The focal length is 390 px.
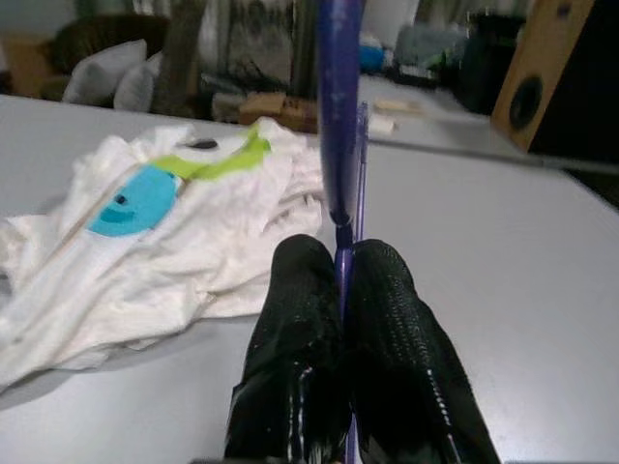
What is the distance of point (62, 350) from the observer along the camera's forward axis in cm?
25.8

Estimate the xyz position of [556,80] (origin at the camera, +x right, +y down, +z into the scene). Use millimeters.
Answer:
(464, -283, 728)

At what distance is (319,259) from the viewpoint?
0.080 metres

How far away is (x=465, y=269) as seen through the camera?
41.9 cm

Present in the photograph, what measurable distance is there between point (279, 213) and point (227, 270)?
0.332ft

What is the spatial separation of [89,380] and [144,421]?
5.2 centimetres

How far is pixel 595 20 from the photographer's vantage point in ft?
2.167

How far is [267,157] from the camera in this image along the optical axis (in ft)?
1.594

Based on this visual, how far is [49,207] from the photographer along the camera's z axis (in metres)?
0.430

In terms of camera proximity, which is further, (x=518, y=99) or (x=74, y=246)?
(x=518, y=99)

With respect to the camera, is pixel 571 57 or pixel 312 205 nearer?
pixel 312 205

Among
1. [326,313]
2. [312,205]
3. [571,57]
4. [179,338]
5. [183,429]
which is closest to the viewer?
[326,313]

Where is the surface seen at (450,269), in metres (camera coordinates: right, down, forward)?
(0.150, 0.041, 0.415)

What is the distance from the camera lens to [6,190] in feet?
1.453

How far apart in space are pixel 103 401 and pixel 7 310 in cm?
9.4

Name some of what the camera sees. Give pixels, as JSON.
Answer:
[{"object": "purple hanger", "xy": [338, 116]}]

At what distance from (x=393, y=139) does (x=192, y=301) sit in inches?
22.97

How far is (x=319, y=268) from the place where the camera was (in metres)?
0.078
